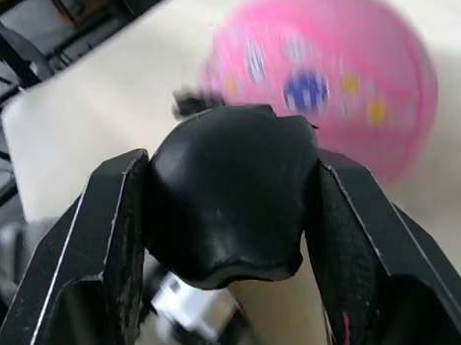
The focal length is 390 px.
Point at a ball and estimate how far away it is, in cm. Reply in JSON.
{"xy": [322, 52], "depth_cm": 22.7}
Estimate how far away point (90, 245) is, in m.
0.06
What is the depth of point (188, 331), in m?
0.21
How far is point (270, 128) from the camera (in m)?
0.09
